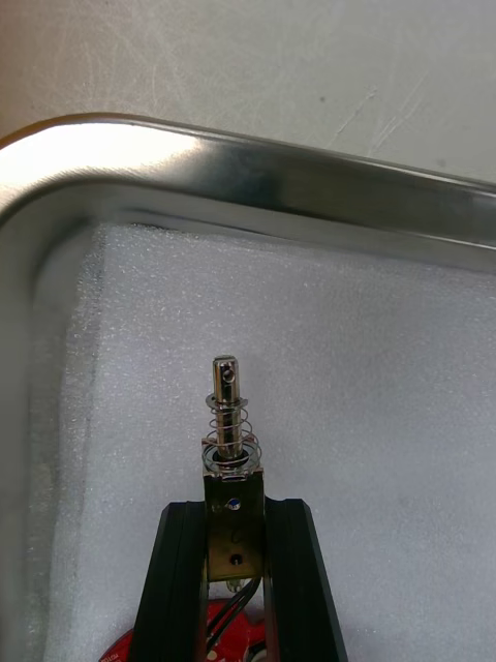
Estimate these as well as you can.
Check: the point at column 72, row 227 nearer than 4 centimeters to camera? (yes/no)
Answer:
no
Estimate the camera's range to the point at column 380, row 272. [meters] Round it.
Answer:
0.11 meters
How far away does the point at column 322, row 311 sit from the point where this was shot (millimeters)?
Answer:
109 millimeters
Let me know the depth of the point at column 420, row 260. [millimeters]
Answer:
104 millimeters
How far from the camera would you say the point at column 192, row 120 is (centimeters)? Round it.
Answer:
10 centimeters
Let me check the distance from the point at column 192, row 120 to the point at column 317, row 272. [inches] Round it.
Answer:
2 inches
